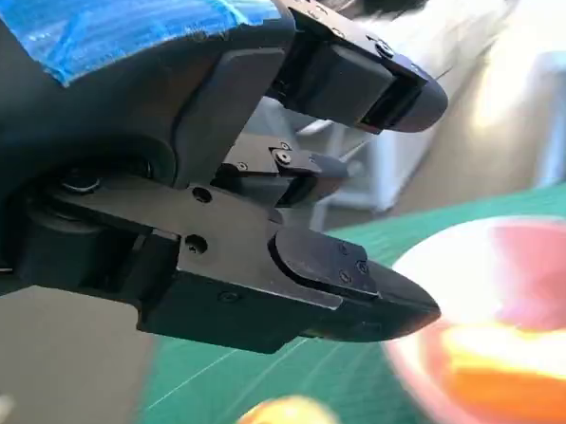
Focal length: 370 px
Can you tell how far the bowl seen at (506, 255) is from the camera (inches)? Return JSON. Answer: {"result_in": 11.9}
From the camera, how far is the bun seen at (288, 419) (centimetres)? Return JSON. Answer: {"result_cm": 25.0}
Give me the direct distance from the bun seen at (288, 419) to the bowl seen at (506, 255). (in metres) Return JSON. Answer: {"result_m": 0.213}
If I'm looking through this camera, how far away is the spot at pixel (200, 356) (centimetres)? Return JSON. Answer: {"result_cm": 36.0}
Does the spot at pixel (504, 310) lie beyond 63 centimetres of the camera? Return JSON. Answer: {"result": false}
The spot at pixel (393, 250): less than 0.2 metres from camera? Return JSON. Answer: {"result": false}
